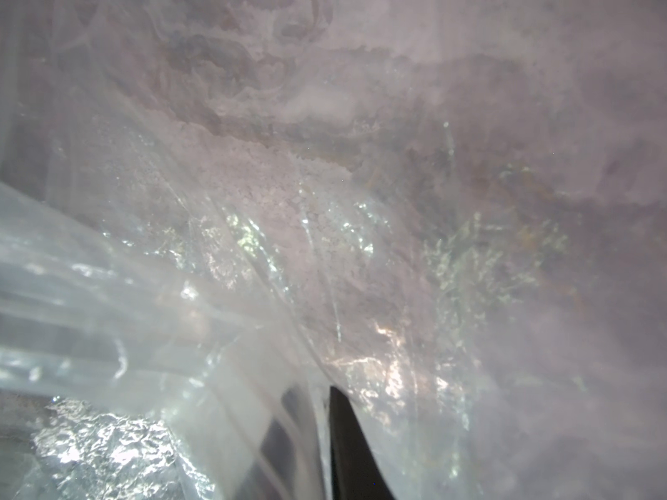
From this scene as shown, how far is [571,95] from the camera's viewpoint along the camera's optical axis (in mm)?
116

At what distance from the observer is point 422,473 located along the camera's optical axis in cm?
14.7

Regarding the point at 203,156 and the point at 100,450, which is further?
the point at 100,450

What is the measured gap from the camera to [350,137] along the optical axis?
130 millimetres

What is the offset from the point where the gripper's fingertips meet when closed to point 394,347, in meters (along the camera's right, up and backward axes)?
(0.037, 0.005, -0.046)

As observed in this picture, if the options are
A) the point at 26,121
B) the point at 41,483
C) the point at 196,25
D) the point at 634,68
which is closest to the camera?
the point at 634,68

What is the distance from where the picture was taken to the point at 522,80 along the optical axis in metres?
0.117

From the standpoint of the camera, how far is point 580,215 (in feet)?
0.396

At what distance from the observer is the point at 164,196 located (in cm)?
15.0

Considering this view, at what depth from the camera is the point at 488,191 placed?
125 mm

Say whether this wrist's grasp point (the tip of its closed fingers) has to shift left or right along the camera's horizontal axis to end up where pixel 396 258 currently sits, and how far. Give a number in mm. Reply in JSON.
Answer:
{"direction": "right", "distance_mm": 37}

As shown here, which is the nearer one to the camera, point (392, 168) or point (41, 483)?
point (392, 168)

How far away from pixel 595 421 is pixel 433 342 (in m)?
0.069

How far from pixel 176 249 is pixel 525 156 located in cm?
17.3

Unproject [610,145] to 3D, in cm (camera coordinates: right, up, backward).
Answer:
(10.5, 3.7, -11.6)

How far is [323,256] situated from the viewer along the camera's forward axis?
5.51 inches

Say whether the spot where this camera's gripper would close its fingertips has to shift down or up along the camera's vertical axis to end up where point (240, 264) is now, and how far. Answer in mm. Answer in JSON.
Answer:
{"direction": "up", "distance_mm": 43}

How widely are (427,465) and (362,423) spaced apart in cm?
3.6

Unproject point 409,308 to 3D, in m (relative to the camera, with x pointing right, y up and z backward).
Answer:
(0.035, -0.026, -0.137)

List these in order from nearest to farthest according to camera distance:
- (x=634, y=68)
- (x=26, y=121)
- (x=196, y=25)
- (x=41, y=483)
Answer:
(x=634, y=68), (x=196, y=25), (x=26, y=121), (x=41, y=483)

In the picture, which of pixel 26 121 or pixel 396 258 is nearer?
pixel 396 258

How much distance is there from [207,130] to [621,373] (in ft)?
0.695

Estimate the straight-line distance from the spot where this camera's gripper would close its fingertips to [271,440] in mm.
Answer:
82

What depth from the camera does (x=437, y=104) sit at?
12.3 cm

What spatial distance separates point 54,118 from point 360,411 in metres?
0.241

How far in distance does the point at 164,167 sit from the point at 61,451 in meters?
0.210

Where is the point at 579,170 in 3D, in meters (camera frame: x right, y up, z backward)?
(0.096, 0.029, -0.119)
